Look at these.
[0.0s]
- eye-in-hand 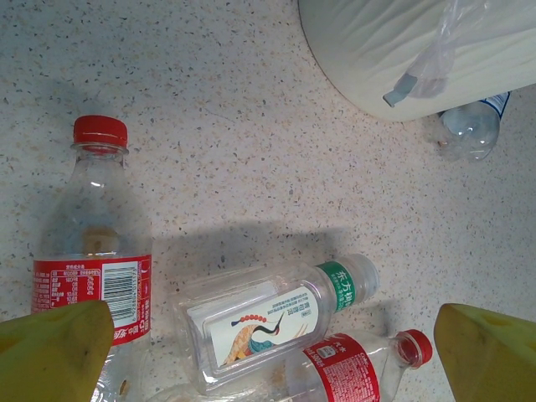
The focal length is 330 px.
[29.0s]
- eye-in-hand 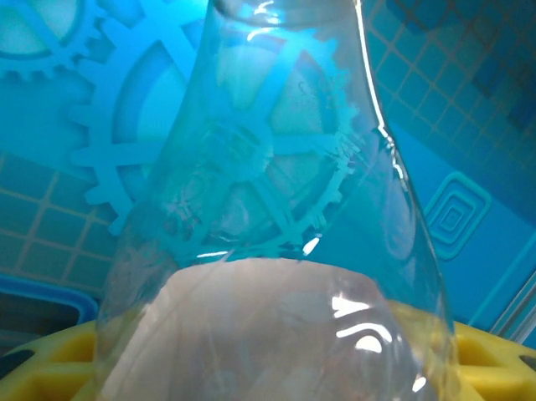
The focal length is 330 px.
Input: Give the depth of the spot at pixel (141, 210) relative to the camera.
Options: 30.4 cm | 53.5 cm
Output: 30.4 cm
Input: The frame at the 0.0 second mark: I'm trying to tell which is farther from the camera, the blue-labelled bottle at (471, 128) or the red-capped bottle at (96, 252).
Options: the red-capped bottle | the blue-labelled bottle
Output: the blue-labelled bottle
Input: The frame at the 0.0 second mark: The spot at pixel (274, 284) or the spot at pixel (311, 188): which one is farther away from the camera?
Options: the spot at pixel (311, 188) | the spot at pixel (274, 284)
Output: the spot at pixel (311, 188)
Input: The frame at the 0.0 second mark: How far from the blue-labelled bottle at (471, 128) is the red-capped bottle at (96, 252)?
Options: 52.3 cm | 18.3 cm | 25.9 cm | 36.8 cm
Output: 36.8 cm
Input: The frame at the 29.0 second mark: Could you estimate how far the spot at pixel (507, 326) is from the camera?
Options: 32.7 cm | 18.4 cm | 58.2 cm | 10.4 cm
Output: 58.2 cm
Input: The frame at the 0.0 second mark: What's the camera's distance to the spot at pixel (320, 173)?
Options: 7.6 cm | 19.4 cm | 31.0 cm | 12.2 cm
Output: 31.0 cm
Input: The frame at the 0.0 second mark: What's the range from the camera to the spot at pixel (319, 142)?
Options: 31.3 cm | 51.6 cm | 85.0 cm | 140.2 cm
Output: 31.3 cm
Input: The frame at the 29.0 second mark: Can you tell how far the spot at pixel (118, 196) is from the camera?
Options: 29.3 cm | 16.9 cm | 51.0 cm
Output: 29.3 cm
